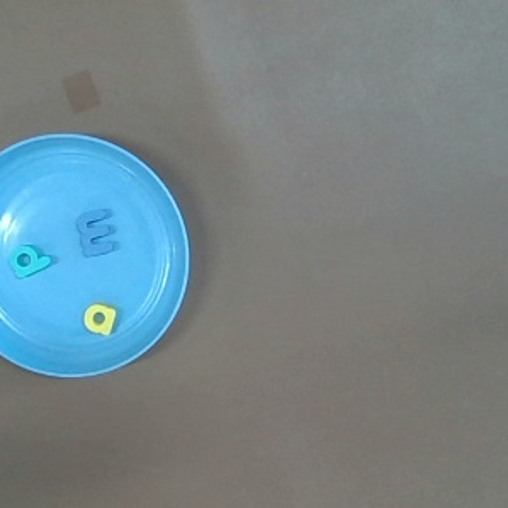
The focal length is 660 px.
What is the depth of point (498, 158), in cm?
53.9
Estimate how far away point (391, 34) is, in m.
0.52
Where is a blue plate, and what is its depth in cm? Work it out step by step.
Location: (65, 233)
Opposite edges: (13, 147), (122, 364)
Span in pixels = sqrt((122 - 13)^2 + (364 - 147)^2) = 243 px
Physical span: about 19.7 cm
Depth = focal length * physical span / span in pixels = 660 * 19.7 / 243 = 53.5 cm
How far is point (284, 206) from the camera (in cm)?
54.8
